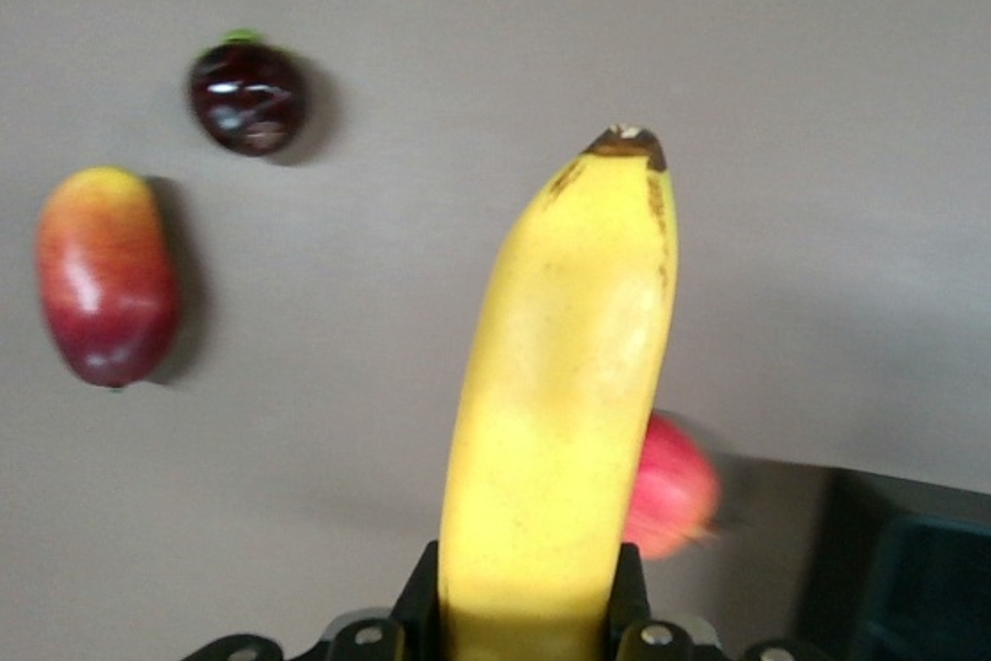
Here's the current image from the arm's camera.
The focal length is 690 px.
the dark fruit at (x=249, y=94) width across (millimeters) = 59
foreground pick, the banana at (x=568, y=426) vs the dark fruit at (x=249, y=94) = banana
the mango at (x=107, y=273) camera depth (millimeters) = 362
